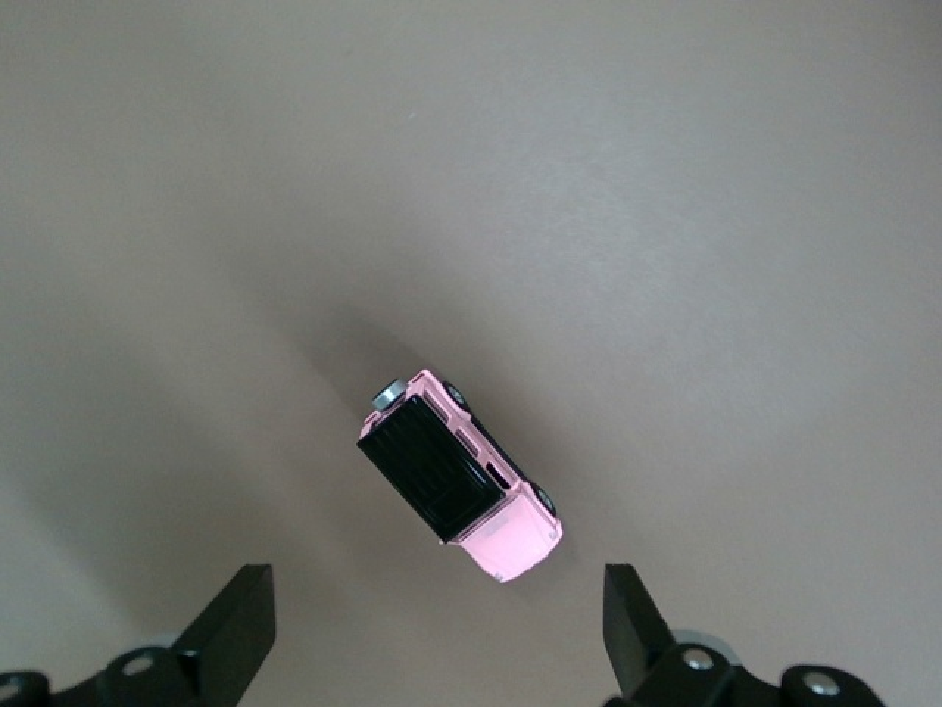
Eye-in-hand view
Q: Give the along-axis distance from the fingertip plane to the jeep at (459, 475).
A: I'd say 122 mm.
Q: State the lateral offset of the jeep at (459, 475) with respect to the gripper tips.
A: About 2 mm to the right.
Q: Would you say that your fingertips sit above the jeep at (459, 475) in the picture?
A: No.
